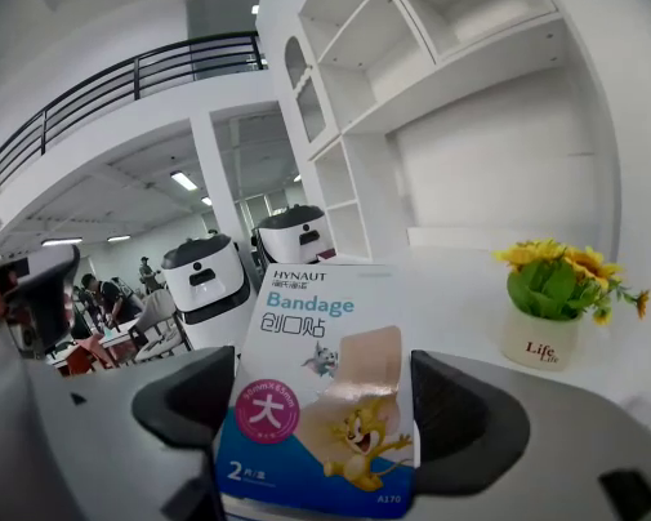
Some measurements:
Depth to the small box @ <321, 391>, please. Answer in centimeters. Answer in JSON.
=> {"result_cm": 7.4}
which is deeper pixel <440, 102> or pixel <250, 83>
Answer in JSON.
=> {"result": "pixel <250, 83>"}
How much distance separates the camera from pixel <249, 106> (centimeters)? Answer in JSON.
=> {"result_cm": 171.9}
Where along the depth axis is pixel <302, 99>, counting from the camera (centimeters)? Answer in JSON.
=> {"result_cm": 74.3}
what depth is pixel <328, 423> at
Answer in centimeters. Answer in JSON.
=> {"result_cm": 6.5}
